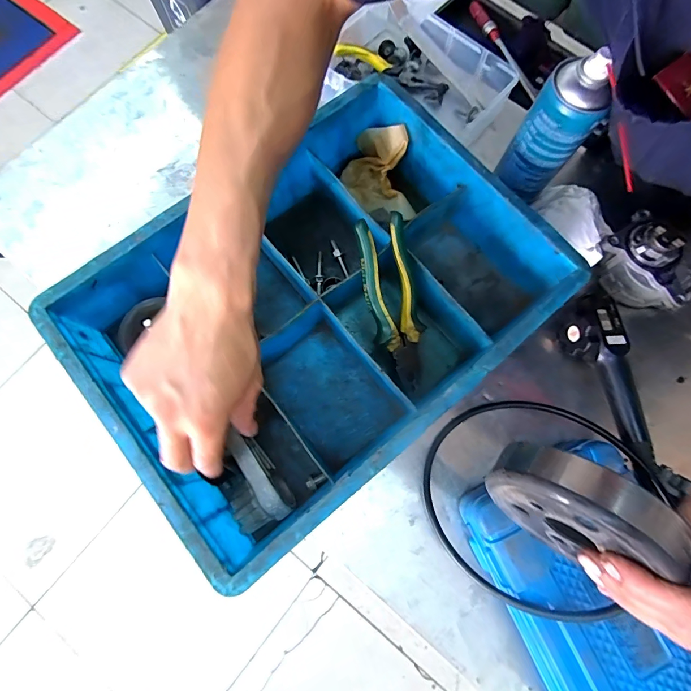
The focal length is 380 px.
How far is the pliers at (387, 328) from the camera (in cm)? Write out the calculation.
Opposite edges: (389, 220), (418, 381)
Real span across the view ≈ 16.6 cm
Span in pixels = √((418 − 389)² + (381 − 220)²) = 164 px
Distance from the camera = focal length × real span ÷ span in pixels = 380 × 16.6 ÷ 164 = 38.5 cm
